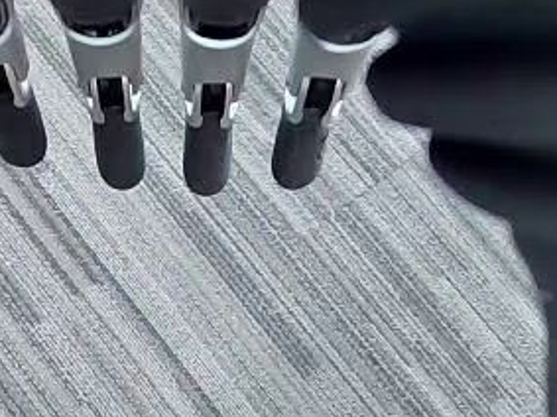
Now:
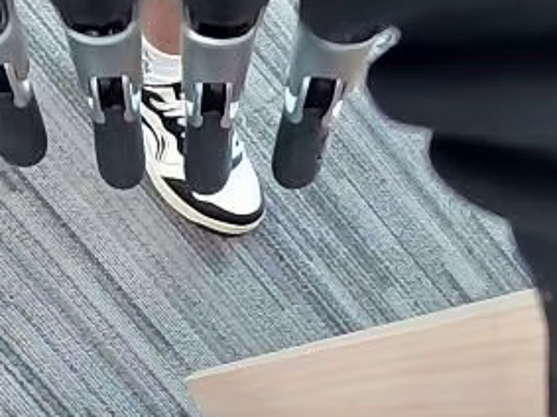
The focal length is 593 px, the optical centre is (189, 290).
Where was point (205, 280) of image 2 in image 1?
[291, 383]
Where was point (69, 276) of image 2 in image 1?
[146, 374]
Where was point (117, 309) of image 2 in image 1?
[195, 412]
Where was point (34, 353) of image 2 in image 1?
out of view
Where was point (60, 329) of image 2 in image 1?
out of view
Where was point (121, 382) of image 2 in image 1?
out of view
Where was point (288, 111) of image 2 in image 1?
on the gripper
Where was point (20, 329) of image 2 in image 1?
out of view
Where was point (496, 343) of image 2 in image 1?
out of view
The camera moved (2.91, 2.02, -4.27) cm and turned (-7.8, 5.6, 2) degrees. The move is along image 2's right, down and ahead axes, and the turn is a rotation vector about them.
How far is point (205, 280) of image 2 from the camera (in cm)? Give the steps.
Match in image 1: (291, 383)
Lens distortion: small
With the camera's turn undone = (291, 383) rotated by (7.8, -5.6, -2) degrees = (233, 298)
Parallax in x = 233 − 205 = 28 px
Pixels from centre = 233 − 189 = 44 px
Depth = (focal length × move right − pixels from centre × move ahead) ÷ parallax = (593 × 2.91 − 44 × (-4.27)) ÷ 28 = (1725.63 − (-187.88)) ÷ 28 = 1913.51 ÷ 28 = 68.3 cm
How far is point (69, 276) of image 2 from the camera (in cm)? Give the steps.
Match in image 1: (146, 374)
Lens distortion: small
With the camera's turn undone = (146, 374) rotated by (7.8, -5.6, -2) degrees = (89, 296)
Parallax in x = 89 − 69 = 20 px
Pixels from centre = 89 − 189 = -100 px
Depth = (focal length × move right − pixels from centre × move ahead) ÷ parallax = (593 × 2.91 − (-100) × (-4.27)) ÷ 20 = (1725.63 − 427) ÷ 20 = 1298.63 ÷ 20 = 64.9 cm
